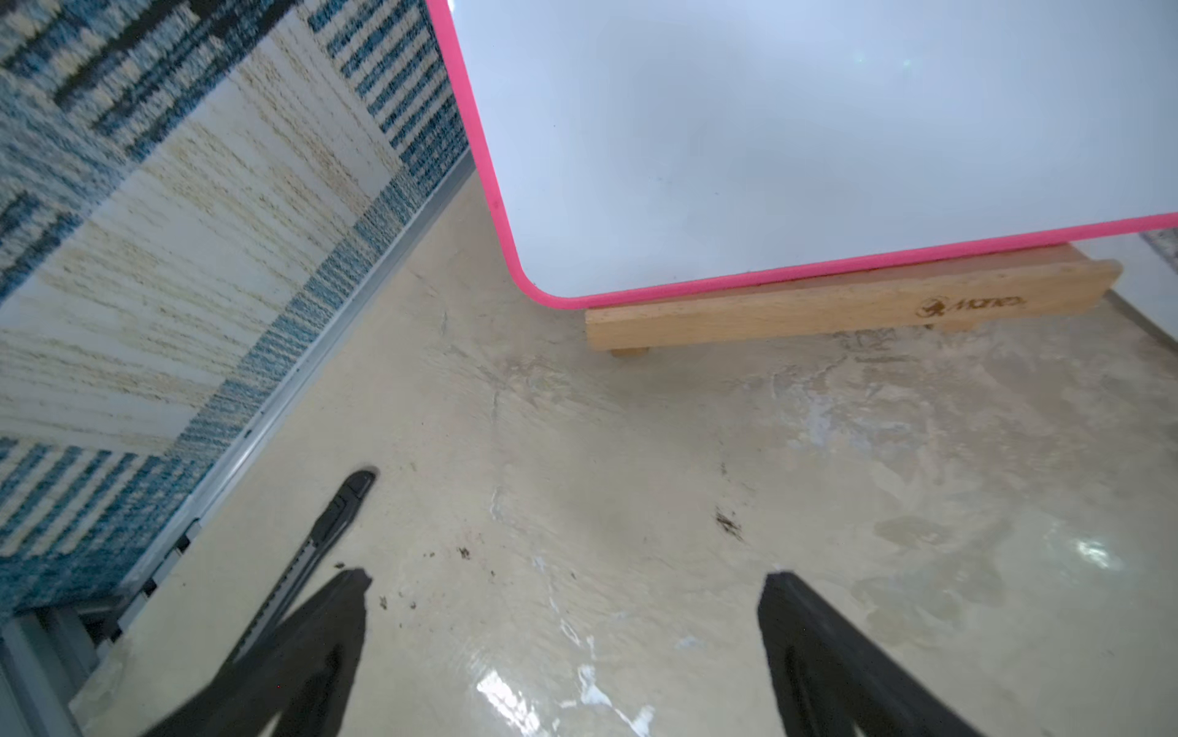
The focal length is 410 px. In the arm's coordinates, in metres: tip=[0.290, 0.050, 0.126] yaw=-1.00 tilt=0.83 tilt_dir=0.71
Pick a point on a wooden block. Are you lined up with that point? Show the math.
Wooden block: pixel (1049, 280)
Where the gripper would land if it went straight down: (606, 552)
Offset right in the image ~ 0.168 m
Offset up in the image ~ 0.090 m
Image right, in the arm's axes = (cos(yaw), sin(yaw)) = (cos(-1.00), sin(-1.00)) = (0.540, -0.841)
Image up, in the arm's axes = (-sin(yaw), cos(yaw)) = (0.841, 0.540)
Move = offset right * image right + offset up * image up = 0.168 * (0.540, -0.841) + 0.090 * (0.841, 0.540) = (0.166, -0.093) m
Target = tip + move = (0.290, 0.050) + (0.166, -0.093) = (0.456, -0.043) m
Length of the move = sqrt(0.166**2 + (-0.093)**2) = 0.190 m
Lined up (within 0.02 m)? 0.190 >= 0.02, so no
